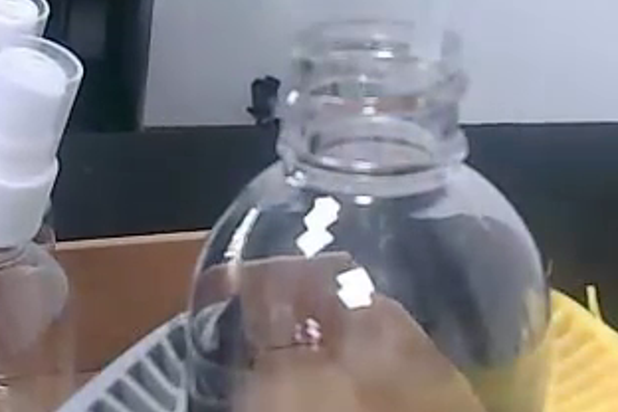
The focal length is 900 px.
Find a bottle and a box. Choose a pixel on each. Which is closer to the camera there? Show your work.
Bottle: at (371, 311), depth ~ 9.5 cm
Box: at (129, 282), depth ~ 29.3 cm
Comparison: 9.5 < 29.3
Closer: bottle
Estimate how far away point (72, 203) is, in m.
0.440
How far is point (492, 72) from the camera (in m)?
1.214
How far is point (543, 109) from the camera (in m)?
1.123
